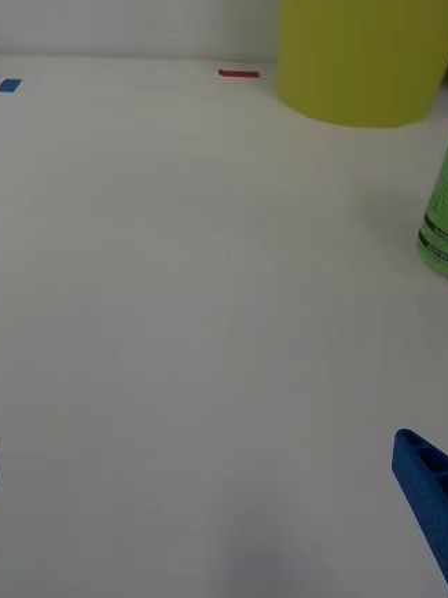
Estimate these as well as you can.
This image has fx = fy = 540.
Depth of the point at (283,25) from the viewer in cm? Answer in a sentence.
Answer: The point at (283,25) lies at roughly 49.8 cm from the camera.
Depth of the point at (158,490) from the viewer in cm? Answer in a sentence.
Answer: The point at (158,490) lies at roughly 22.6 cm from the camera.
Depth of the point at (399,315) from the viewer in cm? Answer in a sentence.
Answer: The point at (399,315) lies at roughly 31.6 cm from the camera.
